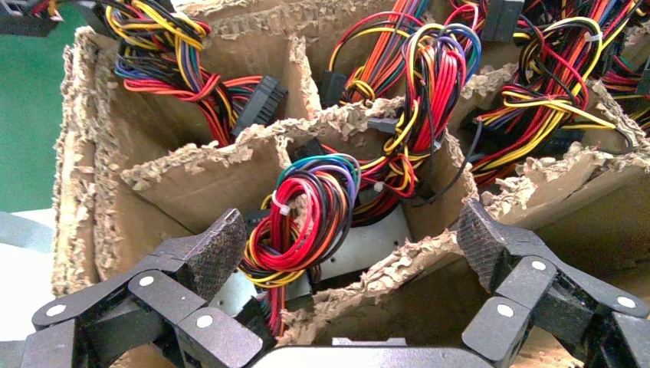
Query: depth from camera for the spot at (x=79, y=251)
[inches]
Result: That's 5.8 in.
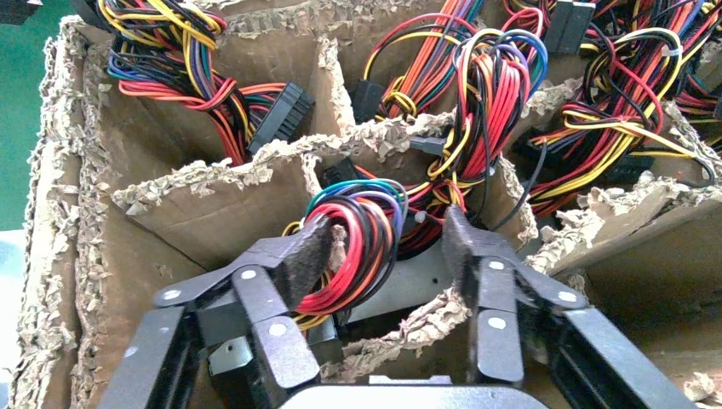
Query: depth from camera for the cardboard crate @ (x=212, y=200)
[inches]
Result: That's 7.0 in.
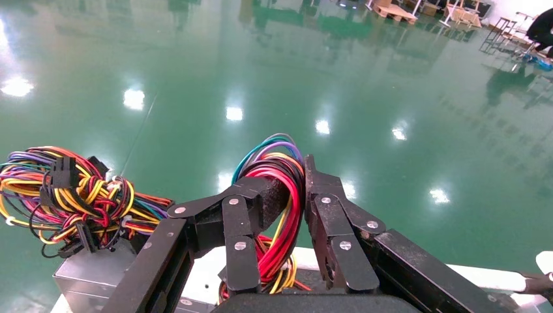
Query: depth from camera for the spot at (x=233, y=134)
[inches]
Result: That's 68.6 in.
